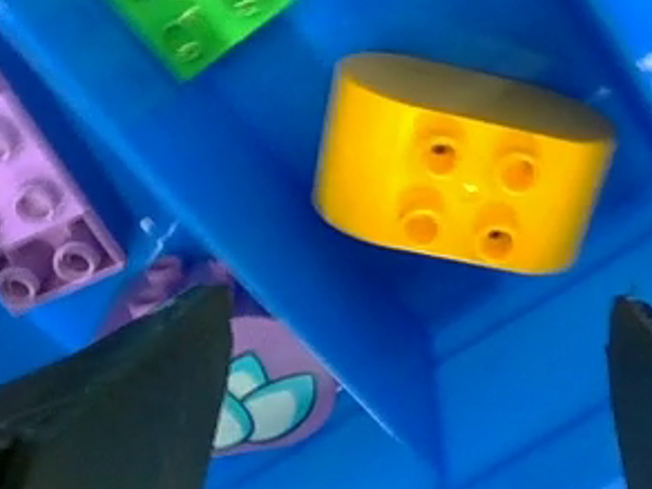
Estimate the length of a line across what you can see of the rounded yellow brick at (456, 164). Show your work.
True size ≈ 5.9 cm
Endpoints: (323, 137), (599, 194)
Size in the image = √((599 − 323)² + (194 − 137)²) = 282 px
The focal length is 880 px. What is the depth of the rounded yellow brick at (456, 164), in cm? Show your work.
Depth = focal length × true size / size in the image = 880 × 5.9 / 282 = 18.4 cm
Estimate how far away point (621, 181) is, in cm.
22.4
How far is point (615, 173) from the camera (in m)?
0.22
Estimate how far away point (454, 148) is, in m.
0.17
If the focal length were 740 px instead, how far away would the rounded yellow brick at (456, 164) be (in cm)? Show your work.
Depth = focal length × true size / size in the image = 740 × 5.9 / 282 = 15.5 cm
